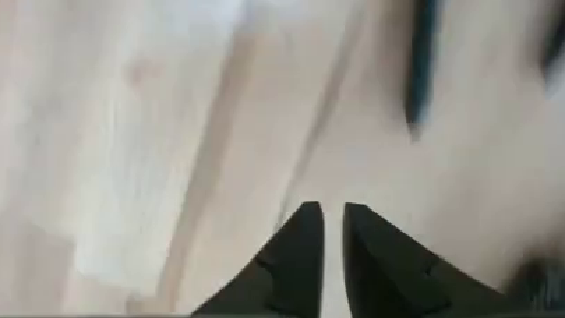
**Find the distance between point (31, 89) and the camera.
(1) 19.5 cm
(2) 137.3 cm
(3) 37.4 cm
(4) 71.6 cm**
(1) 19.5 cm

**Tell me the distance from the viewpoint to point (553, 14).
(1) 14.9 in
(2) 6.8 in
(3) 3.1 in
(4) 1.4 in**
(2) 6.8 in

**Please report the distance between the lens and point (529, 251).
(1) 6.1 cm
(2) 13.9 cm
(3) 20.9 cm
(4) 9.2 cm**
(3) 20.9 cm

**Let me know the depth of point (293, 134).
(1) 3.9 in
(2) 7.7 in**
(2) 7.7 in

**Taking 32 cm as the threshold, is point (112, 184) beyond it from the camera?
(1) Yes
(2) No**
(2) No

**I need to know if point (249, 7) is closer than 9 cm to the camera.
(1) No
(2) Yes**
(1) No

